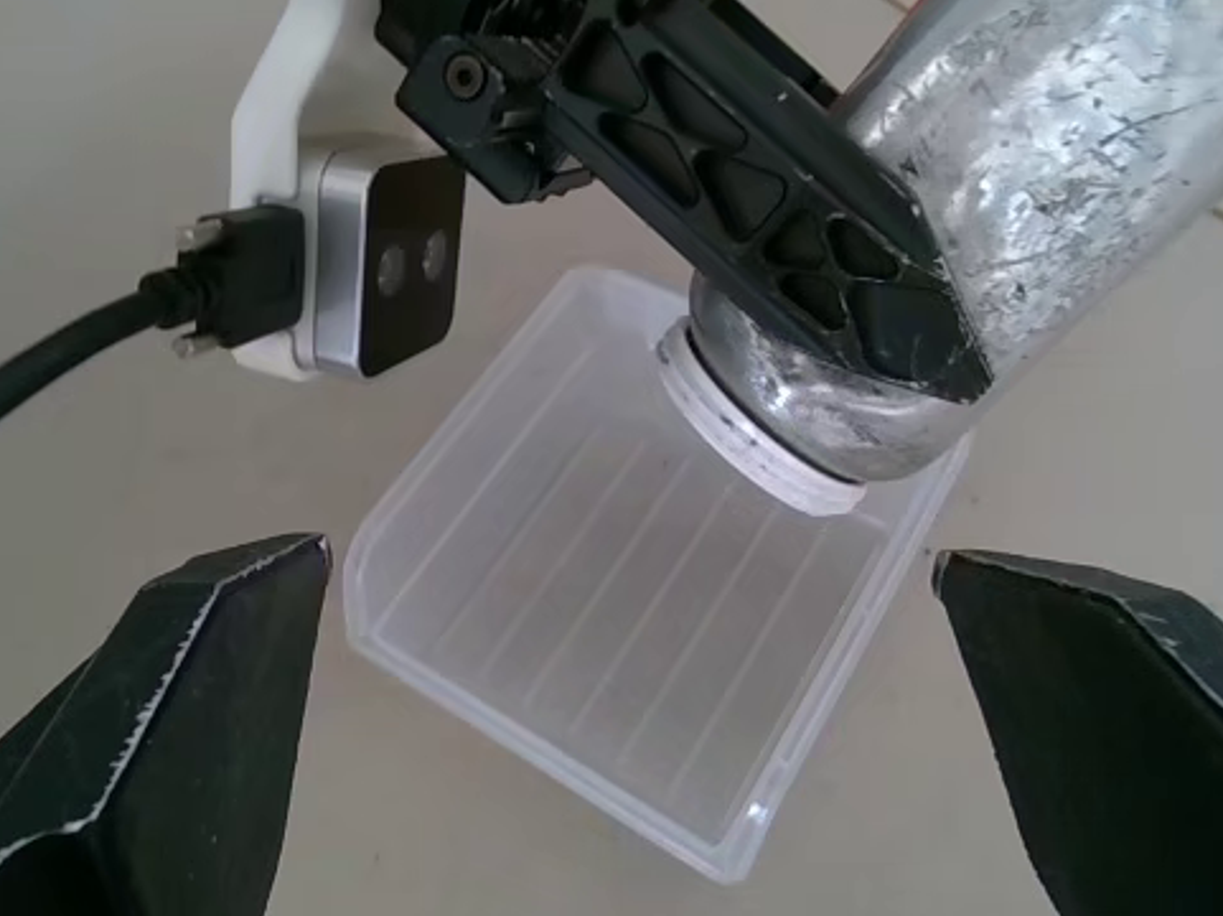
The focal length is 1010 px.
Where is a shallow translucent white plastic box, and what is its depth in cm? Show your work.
Location: (570, 573)
Opposite edges: (430, 443), (852, 668)
Size in the image = sqrt((852 - 430)**2 + (668 - 443)**2) = 478 px
Actual size ~ 11.1 cm
Distance = focal length * actual size / size in the image = 1010 * 11.1 / 478 = 23.5 cm
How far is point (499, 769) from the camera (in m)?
0.232
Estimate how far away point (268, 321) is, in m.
0.164
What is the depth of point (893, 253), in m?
0.127
